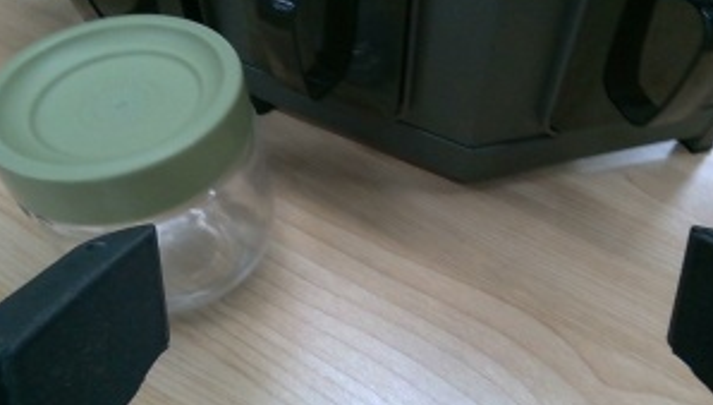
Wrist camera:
Say which is nearer to the lens: the spot at (216, 123) or the spot at (656, 250).
Answer:
The spot at (216, 123).
Is the gap between the camera and the spot at (10, 226) smaller than 12 cm?
Answer:
No.
Measure the straight-line distance from the spot at (261, 396) to the spot at (360, 99).
Answer:
12.6 cm.
How much more depth does the spot at (261, 396) have than the spot at (61, 192)?
Answer:
4.4 cm.
Depth of the spot at (360, 99) from the viewer?
Answer:
22.7 cm.
Checking: how far is the spot at (352, 3) from my camera right now?
Answer:
19.6 cm.
Not the pixel distance, the real one: how far is the spot at (352, 3) from the spot at (656, 250)?
Answer:
16.6 cm.
